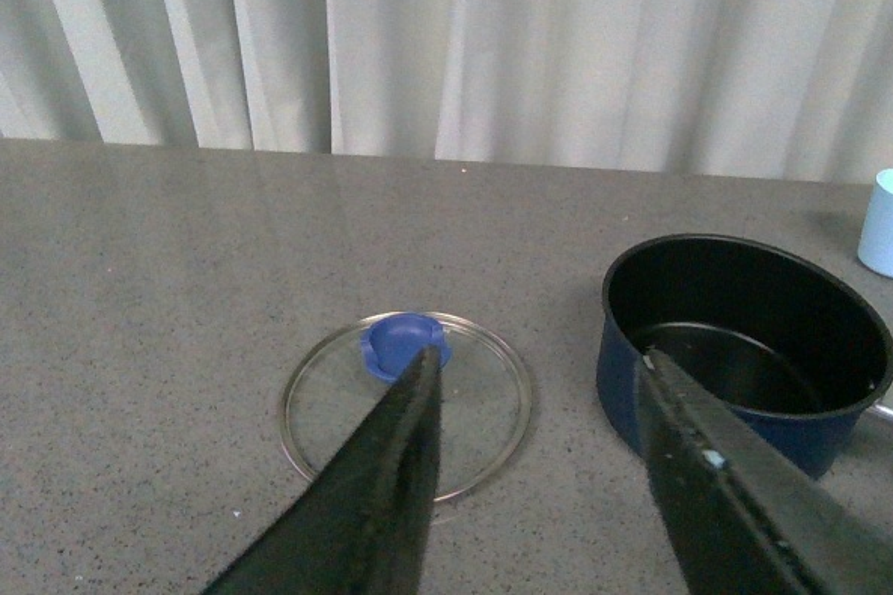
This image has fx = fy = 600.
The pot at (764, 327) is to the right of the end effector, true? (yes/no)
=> Yes.
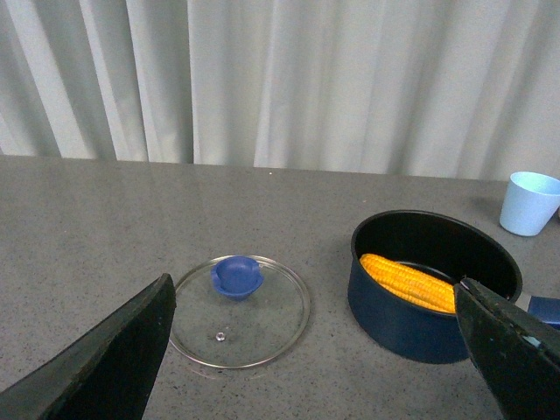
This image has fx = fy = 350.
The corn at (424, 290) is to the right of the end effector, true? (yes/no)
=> Yes.
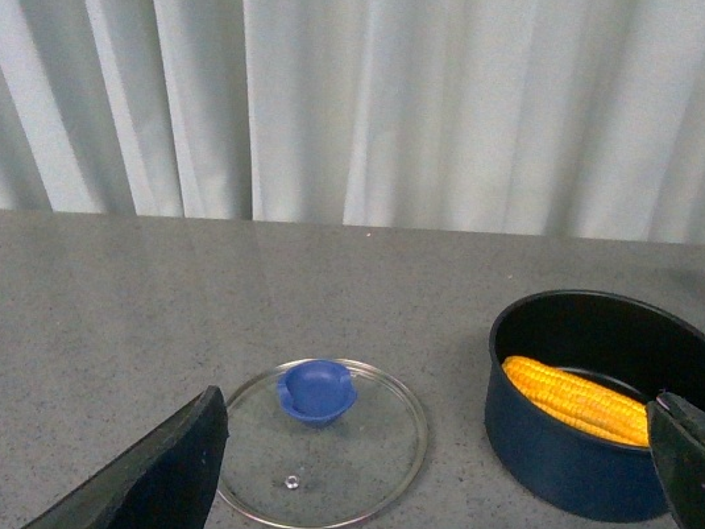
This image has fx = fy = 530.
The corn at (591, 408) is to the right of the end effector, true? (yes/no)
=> Yes.
